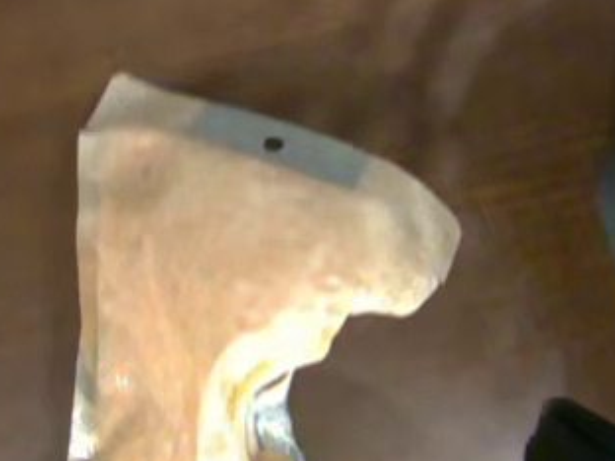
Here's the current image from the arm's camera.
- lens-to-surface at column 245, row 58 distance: 26.9 centimeters
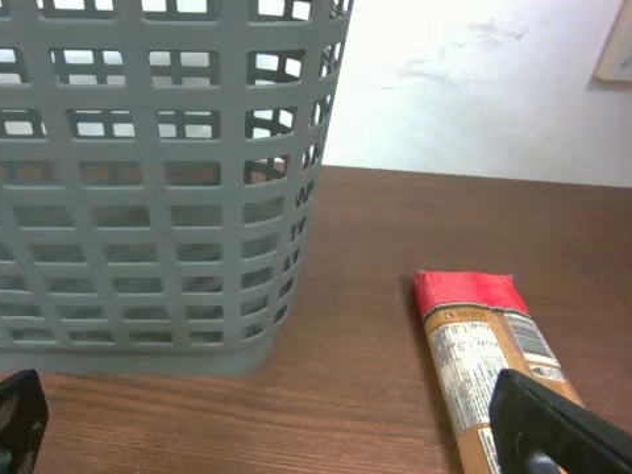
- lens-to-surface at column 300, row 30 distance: 15.9 centimeters
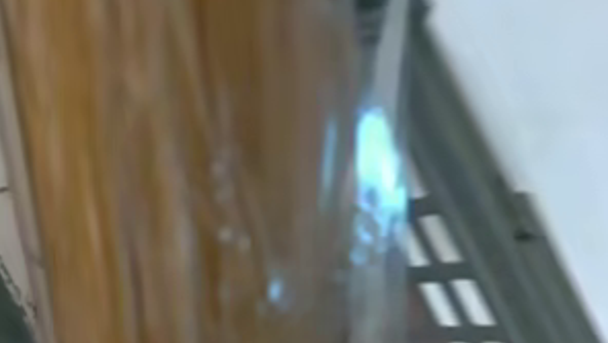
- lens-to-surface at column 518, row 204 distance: 31.1 centimeters
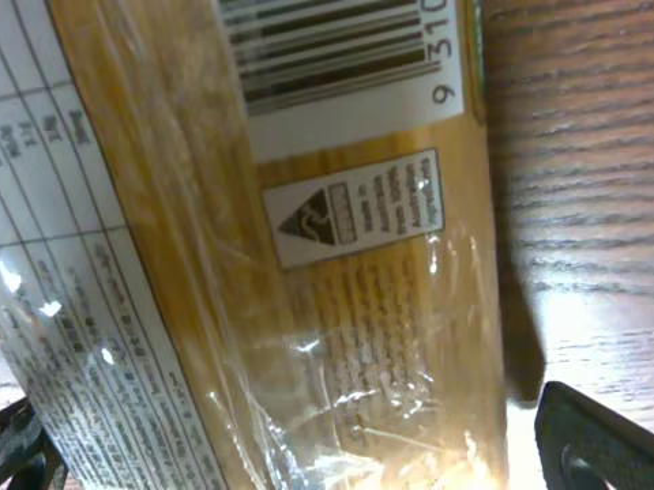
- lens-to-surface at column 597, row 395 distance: 10.0 centimeters
